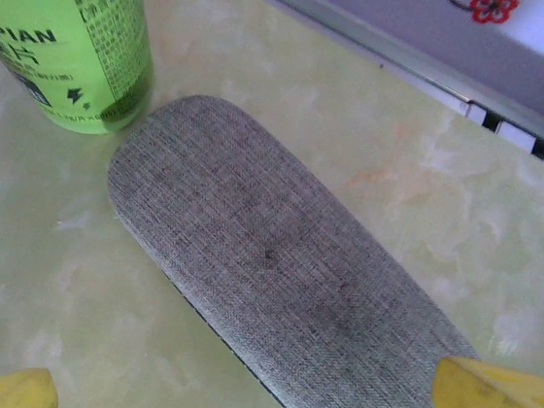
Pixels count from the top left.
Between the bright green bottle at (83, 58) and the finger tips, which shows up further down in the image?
In the image, the finger tips appear further down.
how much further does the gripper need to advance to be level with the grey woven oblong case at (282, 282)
4.0 centimetres along the approach axis.
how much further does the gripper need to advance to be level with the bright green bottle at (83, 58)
4.8 centimetres along the approach axis.
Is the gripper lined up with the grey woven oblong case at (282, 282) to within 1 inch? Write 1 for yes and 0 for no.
1
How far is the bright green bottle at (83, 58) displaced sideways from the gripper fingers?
Maybe 4.5 centimetres to the left.
